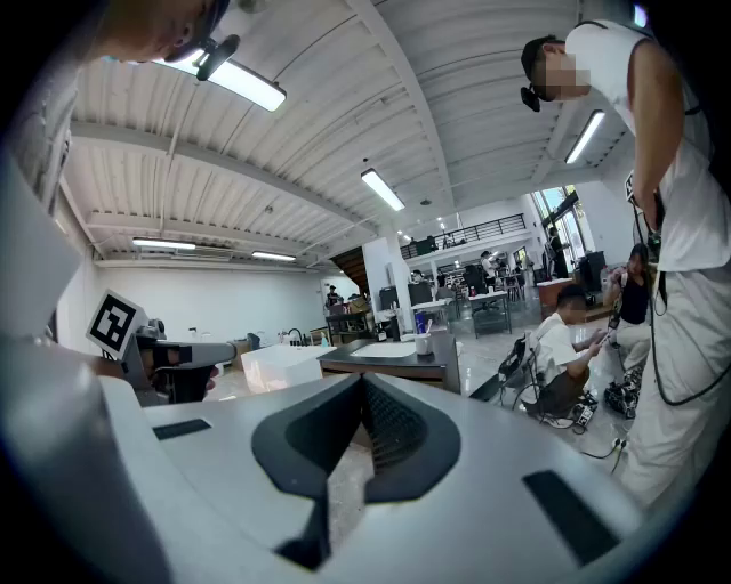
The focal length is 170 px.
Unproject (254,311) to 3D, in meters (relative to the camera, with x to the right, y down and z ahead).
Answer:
(-3.105, 0.675, 4.213)

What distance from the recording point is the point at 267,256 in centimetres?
359.5

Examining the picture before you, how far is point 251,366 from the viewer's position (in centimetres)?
197.2

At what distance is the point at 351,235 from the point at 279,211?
2.070 metres

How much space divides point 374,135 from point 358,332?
403.2 cm

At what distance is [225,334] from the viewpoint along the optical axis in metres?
3.514

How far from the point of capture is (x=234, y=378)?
2710 millimetres

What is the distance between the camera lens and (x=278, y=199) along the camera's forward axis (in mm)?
2360

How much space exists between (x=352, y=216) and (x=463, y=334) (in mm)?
3414

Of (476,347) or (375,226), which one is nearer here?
(476,347)

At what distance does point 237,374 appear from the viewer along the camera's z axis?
2890mm

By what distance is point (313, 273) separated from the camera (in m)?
5.763

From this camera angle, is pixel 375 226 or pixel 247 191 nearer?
pixel 247 191

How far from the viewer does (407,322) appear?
3.801 meters

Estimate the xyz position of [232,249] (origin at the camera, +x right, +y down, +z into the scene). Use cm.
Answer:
(-314.6, -89.7, 337.2)

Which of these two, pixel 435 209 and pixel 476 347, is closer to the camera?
pixel 476 347

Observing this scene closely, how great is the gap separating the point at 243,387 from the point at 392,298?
3.624m
